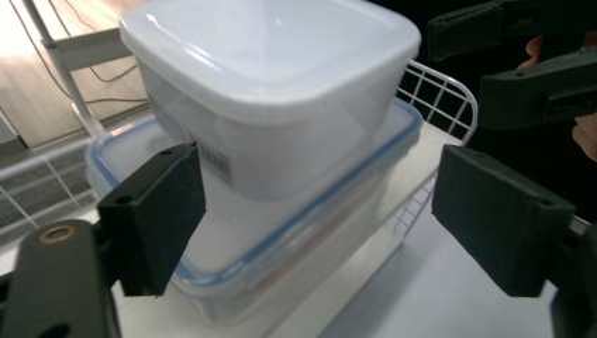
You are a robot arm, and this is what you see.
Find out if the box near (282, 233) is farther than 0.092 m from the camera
Yes
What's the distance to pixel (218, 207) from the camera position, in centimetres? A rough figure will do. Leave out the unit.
15
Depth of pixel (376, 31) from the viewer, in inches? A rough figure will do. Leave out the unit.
6
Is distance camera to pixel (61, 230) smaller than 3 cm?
No
